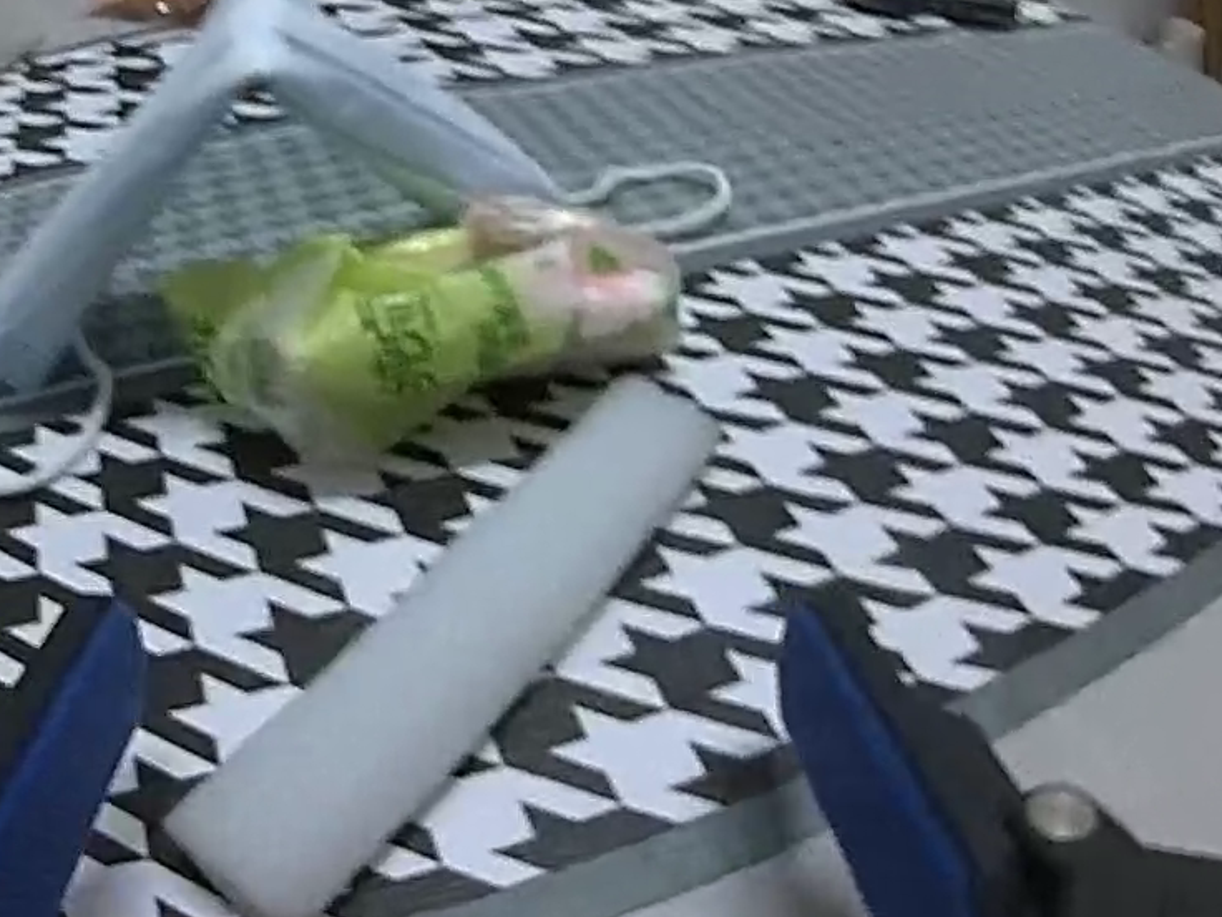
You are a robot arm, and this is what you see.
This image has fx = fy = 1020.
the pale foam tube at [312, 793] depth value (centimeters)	11.3
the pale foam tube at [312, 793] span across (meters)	0.020
